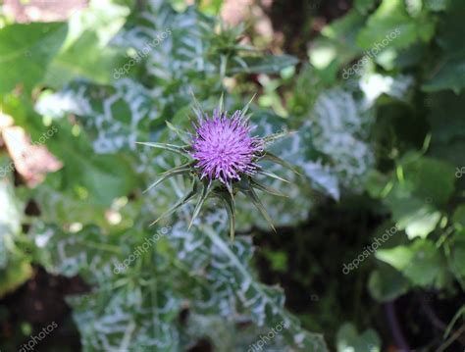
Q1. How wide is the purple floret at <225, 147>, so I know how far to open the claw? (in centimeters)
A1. About 4.2 cm.

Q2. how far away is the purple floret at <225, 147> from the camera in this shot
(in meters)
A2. Roughly 0.519 m.

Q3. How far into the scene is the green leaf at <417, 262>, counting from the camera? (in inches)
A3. About 25.7 in from the camera.

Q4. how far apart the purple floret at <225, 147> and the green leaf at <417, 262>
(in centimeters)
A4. I get 21.5 cm.

